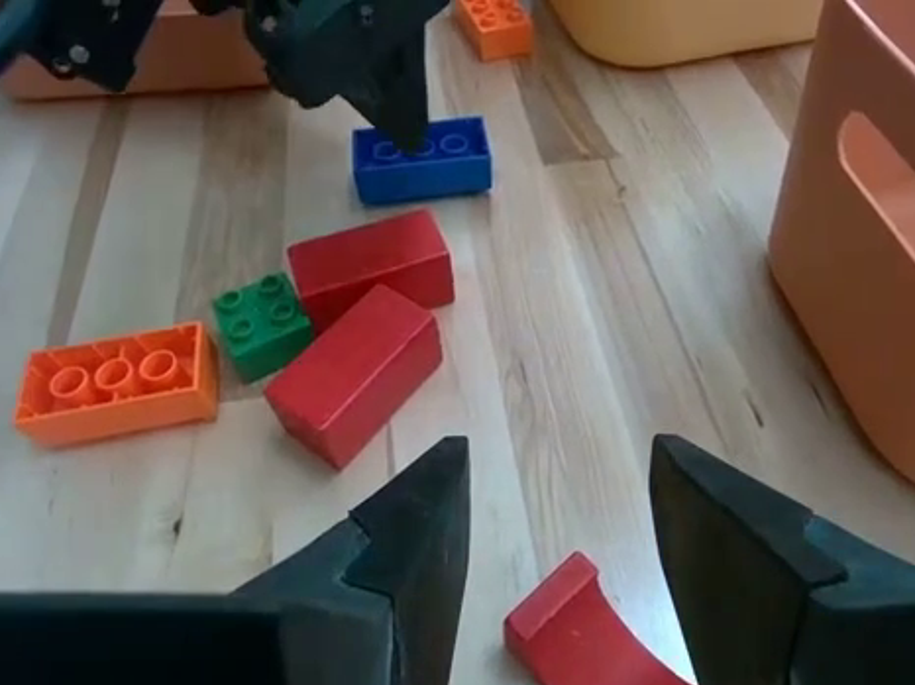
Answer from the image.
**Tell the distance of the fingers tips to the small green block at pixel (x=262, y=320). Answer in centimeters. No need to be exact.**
18 cm

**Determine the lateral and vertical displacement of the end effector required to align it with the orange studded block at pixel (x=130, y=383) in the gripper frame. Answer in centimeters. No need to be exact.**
14 cm to the left, 3 cm down

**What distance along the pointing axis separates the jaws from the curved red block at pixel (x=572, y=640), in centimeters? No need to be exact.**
5 cm

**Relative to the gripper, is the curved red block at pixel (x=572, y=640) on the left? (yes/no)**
no

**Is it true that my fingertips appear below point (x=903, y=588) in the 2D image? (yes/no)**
no

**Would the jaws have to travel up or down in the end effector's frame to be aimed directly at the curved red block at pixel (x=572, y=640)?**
down

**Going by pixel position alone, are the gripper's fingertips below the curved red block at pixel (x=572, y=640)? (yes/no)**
no

